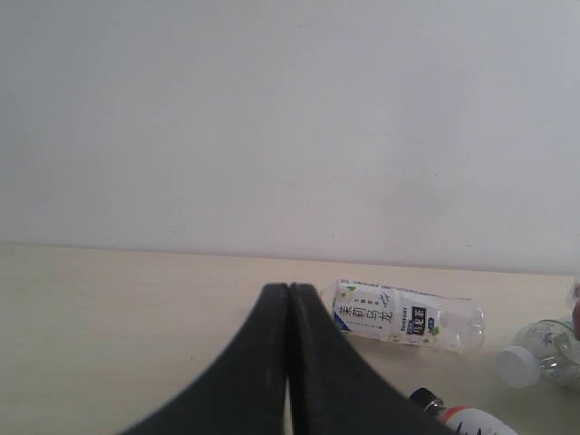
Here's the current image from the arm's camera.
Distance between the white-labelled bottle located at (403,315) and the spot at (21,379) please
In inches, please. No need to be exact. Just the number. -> 15
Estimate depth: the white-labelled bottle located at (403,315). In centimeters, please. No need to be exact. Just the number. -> 50
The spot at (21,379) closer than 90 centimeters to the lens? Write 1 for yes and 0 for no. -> 1
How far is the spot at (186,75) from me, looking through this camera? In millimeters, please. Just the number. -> 623
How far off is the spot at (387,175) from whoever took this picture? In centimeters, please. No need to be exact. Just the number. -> 71
